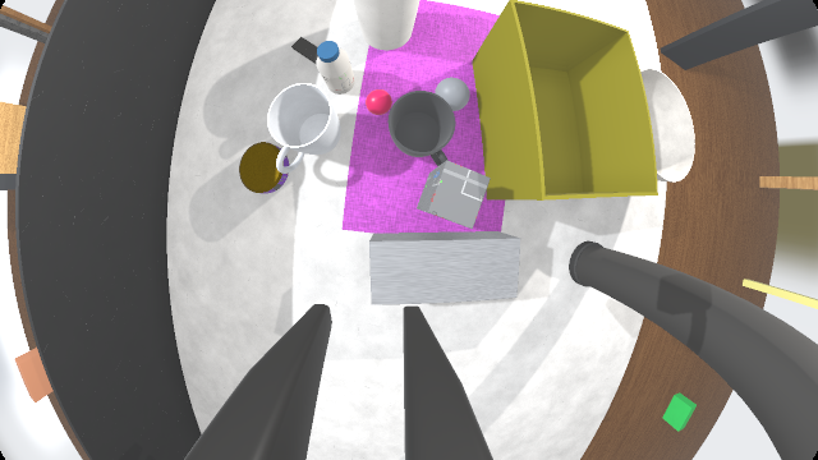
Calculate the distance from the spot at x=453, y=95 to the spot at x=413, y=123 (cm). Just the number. 8
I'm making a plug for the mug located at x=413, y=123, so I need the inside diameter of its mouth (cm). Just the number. 9
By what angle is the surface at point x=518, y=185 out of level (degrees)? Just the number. 90
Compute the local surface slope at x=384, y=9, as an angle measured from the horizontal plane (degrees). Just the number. 89
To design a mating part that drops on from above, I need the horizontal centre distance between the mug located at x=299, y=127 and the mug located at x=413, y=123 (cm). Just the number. 16
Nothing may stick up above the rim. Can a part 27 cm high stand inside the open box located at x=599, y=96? no
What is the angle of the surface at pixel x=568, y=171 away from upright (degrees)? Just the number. 90
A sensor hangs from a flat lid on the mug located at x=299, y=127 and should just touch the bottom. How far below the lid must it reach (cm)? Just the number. 11
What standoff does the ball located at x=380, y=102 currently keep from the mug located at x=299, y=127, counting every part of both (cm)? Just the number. 5
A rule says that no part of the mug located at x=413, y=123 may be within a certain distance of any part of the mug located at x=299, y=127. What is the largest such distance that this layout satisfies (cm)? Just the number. 7
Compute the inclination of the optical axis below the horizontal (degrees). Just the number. 83
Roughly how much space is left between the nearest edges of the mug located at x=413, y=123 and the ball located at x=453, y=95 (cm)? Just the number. 1
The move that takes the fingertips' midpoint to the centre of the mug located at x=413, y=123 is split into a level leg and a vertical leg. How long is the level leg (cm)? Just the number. 17
